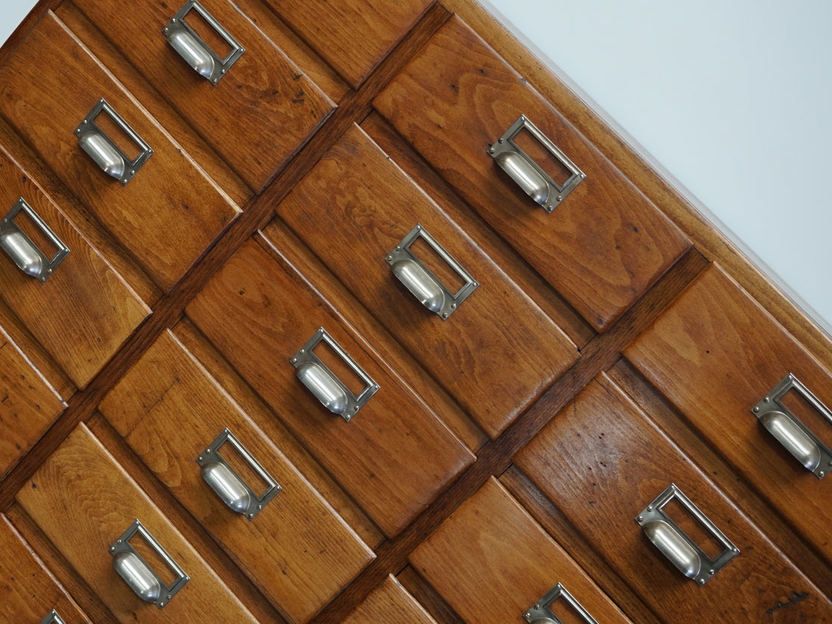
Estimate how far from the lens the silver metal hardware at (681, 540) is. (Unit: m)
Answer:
1.014
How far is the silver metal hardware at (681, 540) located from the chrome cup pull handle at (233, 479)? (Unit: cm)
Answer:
37.8
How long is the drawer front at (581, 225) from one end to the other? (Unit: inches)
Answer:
10.7
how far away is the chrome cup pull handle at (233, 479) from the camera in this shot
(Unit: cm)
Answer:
112.2
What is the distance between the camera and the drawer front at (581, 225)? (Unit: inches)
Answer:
41.4
